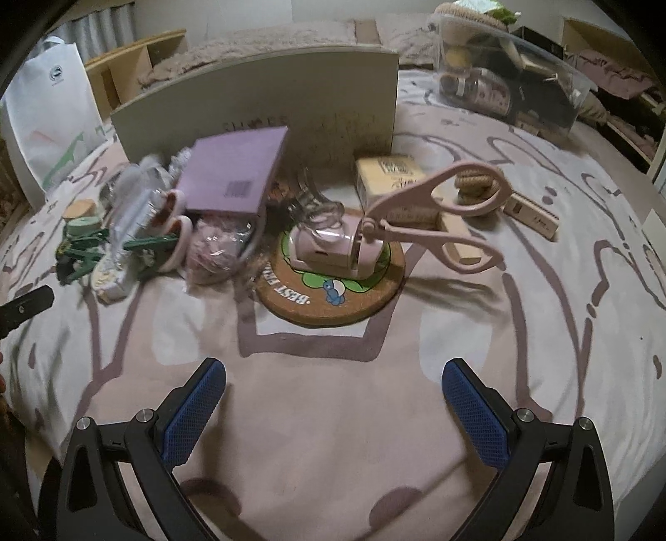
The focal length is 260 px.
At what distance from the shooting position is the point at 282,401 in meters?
0.110

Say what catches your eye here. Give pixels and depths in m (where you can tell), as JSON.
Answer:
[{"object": "white shopping bag", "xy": [50, 121]}, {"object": "clear plastic bin", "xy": [512, 79]}, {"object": "cork coaster", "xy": [333, 300], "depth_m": 0.138}, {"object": "purple box", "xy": [235, 171], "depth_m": 0.151}, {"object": "beige box", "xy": [291, 100], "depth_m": 0.167}]

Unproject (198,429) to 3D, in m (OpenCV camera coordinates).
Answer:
(-0.051, 0.054, 0.075)

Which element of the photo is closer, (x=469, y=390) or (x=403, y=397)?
(x=469, y=390)

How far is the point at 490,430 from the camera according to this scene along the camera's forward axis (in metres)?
0.063

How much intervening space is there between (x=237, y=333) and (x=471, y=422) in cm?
12.1

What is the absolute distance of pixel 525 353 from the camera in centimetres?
11.6

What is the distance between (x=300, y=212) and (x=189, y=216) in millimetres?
84

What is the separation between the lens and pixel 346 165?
0.217 m

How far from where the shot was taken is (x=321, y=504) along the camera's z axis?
8.0 cm

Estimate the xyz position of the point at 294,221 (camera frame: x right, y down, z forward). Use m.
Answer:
(-0.027, -0.043, 0.167)

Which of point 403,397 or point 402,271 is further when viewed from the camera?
point 402,271

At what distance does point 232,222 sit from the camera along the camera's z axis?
152 mm

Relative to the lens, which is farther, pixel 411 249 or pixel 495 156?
pixel 495 156

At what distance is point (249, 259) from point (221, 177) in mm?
63

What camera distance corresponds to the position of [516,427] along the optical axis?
5.7 centimetres

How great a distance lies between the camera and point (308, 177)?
21.6cm

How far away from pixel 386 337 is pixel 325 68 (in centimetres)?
19.5
